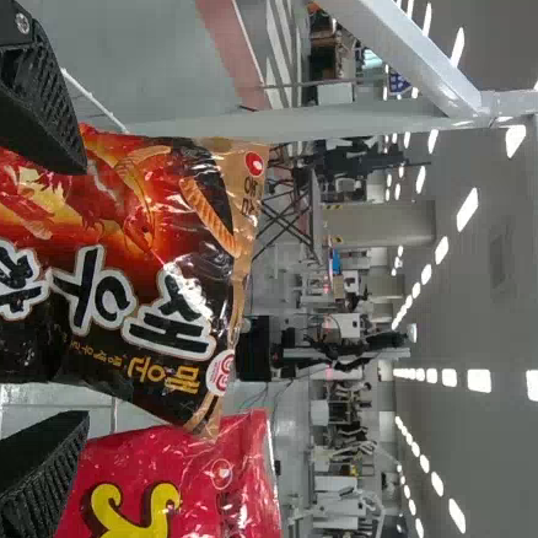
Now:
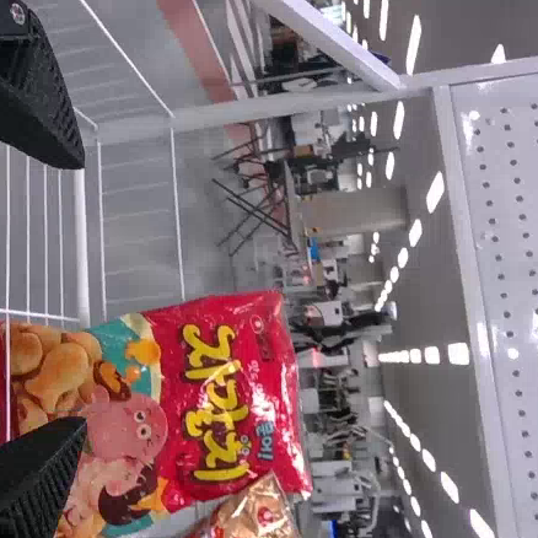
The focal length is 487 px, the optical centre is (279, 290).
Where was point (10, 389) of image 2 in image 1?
out of view
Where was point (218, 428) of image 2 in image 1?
out of view
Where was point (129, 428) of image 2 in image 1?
out of view
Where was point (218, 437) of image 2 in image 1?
out of view
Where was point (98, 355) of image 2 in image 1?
out of view
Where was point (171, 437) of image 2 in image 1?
out of view
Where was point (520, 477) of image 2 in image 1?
out of view
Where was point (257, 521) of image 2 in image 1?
out of view
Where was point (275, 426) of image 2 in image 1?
out of view
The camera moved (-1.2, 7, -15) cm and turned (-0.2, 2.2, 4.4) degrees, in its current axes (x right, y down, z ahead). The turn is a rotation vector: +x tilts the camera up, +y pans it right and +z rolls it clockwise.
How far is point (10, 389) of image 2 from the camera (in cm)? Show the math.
Match in image 1: out of view, so can't triangulate
Depth by eye: about 34.0 cm
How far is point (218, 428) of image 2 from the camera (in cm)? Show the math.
Match in image 1: out of view, so can't triangulate
Depth by eye: about 37.6 cm
